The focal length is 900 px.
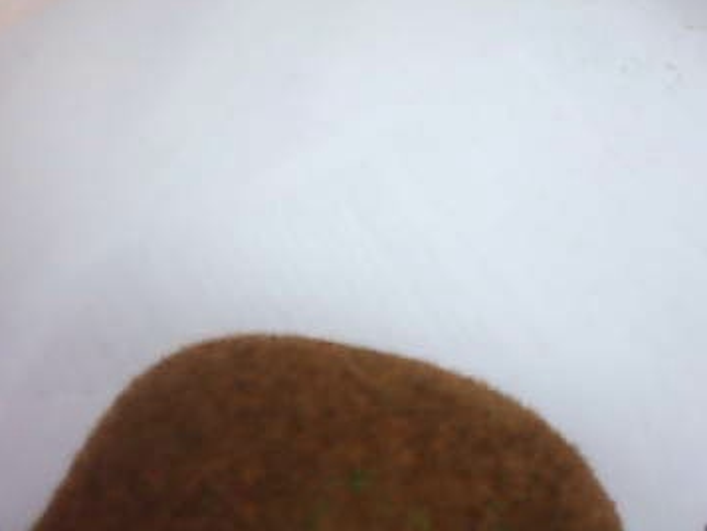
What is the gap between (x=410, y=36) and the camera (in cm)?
19.0

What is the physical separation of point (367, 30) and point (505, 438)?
11.1 centimetres

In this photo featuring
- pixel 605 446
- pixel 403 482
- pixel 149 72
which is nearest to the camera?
pixel 403 482

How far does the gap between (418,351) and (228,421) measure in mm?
62

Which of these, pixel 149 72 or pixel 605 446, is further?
pixel 149 72

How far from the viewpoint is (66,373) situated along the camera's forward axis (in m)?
0.153

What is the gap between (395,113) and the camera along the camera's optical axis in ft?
0.594

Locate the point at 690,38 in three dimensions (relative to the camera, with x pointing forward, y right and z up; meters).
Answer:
(0.197, 0.077, 0.052)

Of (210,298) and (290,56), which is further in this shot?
(290,56)

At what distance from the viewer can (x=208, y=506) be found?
97 millimetres

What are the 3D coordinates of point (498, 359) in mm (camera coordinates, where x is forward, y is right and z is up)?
(160, 26, -17)

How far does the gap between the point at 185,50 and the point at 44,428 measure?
78mm

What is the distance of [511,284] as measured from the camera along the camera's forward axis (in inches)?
6.55

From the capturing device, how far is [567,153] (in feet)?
0.592

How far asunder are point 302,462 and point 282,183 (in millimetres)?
82

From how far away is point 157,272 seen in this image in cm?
16.2

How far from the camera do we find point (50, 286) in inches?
6.28

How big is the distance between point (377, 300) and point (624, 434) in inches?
1.93

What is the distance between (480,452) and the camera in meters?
0.102

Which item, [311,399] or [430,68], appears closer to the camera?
[311,399]

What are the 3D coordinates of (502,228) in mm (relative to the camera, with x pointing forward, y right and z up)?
(171, 29, 7)

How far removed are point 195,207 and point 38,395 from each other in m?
0.041

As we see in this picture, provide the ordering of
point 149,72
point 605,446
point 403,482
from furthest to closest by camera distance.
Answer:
point 149,72, point 605,446, point 403,482
